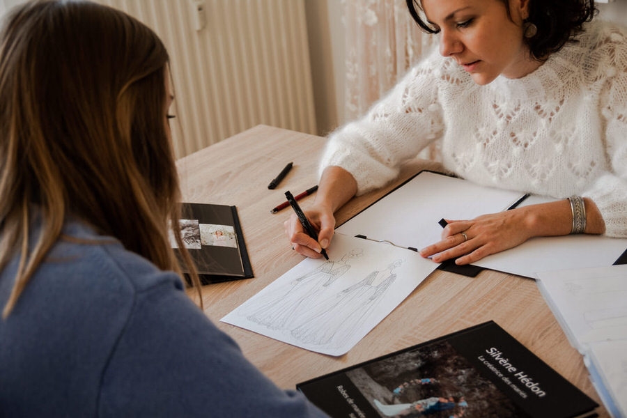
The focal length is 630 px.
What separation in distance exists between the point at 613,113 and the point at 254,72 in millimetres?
1741

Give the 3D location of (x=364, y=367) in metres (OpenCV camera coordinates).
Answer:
(0.07, 0.22, 0.86)

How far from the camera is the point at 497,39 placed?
1.24 metres

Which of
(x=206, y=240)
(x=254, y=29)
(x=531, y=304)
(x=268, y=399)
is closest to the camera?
(x=268, y=399)

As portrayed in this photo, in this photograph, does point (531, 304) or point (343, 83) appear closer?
point (531, 304)

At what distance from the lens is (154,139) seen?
2.48 feet

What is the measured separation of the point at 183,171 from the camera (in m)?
1.54

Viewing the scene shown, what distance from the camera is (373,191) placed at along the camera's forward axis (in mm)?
1439

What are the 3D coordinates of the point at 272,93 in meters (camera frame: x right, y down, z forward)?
(-0.19, -0.52, 2.81)

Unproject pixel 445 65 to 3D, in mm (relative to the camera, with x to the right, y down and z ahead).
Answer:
(299, -324, 1421)

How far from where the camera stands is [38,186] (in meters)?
0.66

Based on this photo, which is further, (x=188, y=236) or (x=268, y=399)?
(x=188, y=236)

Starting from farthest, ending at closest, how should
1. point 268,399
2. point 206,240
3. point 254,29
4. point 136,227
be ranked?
1. point 254,29
2. point 206,240
3. point 136,227
4. point 268,399

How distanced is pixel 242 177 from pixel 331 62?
1.56 m

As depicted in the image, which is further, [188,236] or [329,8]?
[329,8]

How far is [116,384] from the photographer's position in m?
0.57

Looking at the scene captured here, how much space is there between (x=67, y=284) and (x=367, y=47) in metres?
2.19

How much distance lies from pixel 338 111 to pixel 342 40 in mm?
352

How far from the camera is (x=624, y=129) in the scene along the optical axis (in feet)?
3.99

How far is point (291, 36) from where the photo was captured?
2783 mm

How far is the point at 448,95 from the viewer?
1429 mm

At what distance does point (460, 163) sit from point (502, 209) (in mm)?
193

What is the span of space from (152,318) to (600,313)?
670 millimetres
